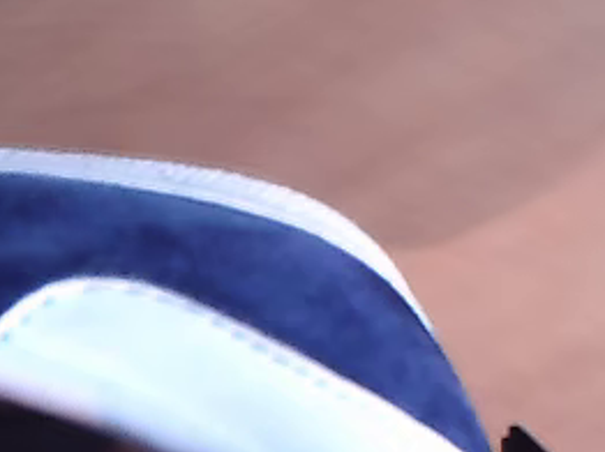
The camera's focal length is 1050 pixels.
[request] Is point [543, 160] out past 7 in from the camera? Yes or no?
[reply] yes
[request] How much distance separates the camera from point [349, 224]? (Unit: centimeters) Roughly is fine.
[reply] 25 cm
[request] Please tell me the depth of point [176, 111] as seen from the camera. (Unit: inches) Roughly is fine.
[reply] 10 in
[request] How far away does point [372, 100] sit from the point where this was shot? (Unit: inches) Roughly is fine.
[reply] 9 in
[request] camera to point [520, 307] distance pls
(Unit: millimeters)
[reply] 246 mm
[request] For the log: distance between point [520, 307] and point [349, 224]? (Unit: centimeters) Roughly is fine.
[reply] 5 cm
